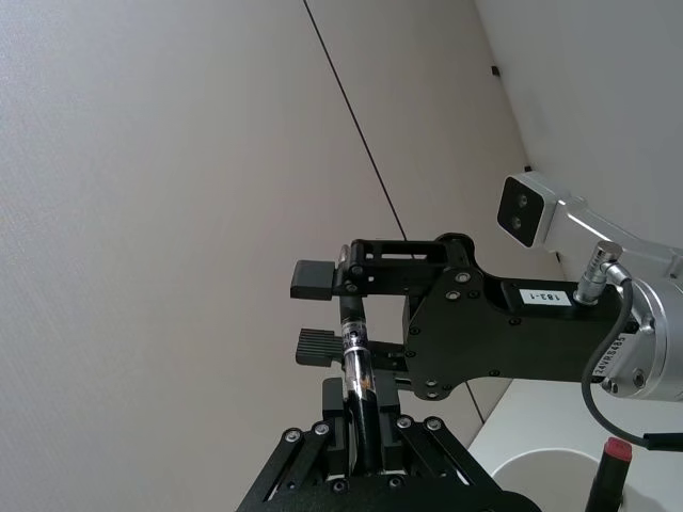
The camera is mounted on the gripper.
The z-distance from the camera to point (202, 489) is 30.9 cm.
The z-distance from the camera to point (310, 45) is 48.5 cm.
The z-distance from the camera to point (415, 22) is 63.9 cm.
The z-distance from the camera to point (126, 266) is 31.1 cm.
The z-distance from the camera to point (578, 122) is 71.8 cm.
